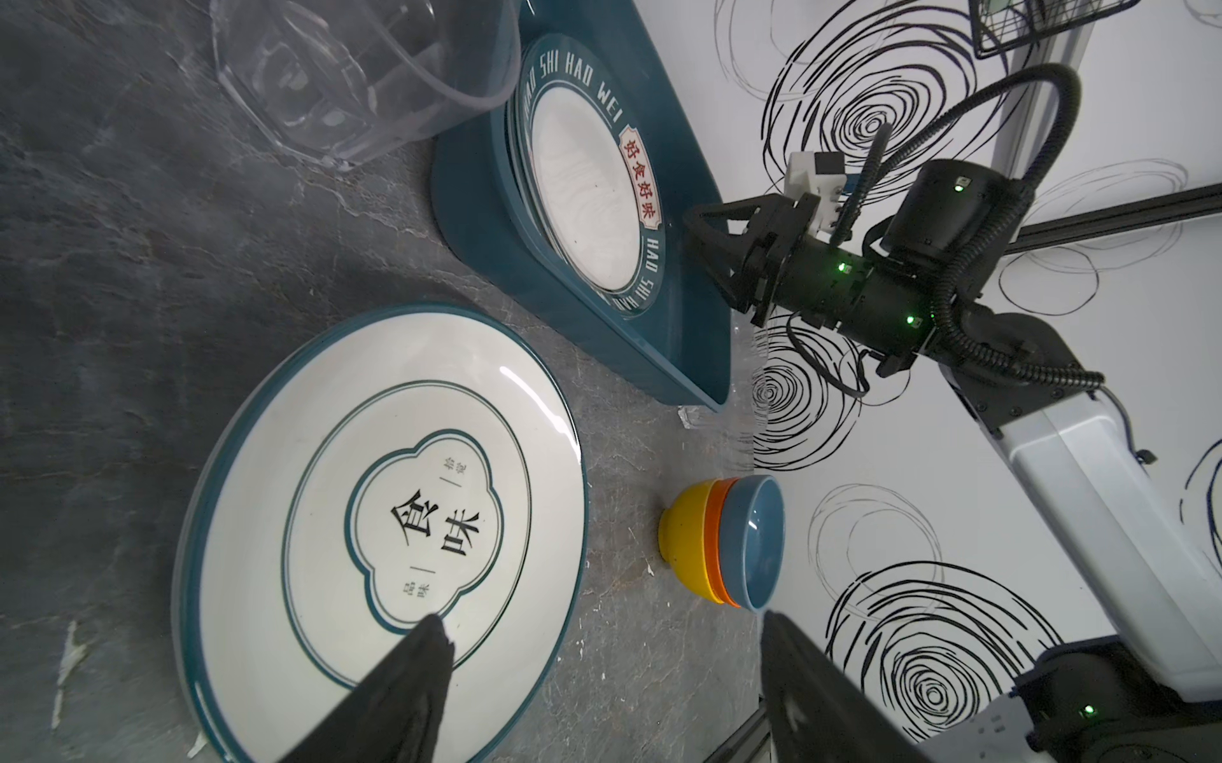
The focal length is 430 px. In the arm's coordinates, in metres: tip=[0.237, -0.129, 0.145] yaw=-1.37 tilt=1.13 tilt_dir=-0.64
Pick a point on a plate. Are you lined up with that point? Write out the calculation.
Plate: at (377, 528)
Spot straight below the gripper: (312, 567)
Error right in the image ≈ 0.026 m
Error up in the image ≈ 0.011 m
Image right, in the arm's axes = (cos(yaw), sin(yaw)) = (cos(-1.37), sin(-1.37)) = (0.199, -0.980)
Image up, in the arm's axes = (-sin(yaw), cos(yaw)) = (0.980, 0.199)
Move = error right · image right + error up · image up = 0.026 · (0.199, -0.980) + 0.011 · (0.980, 0.199) = (0.016, -0.023) m
Goal = tip + move = (0.237, -0.129) + (0.016, -0.023) = (0.253, -0.152) m
Length of the move = √(0.016² + (-0.023)²) = 0.028 m
Lined up (within 0.02 m)? 0.028 ≥ 0.02, so no
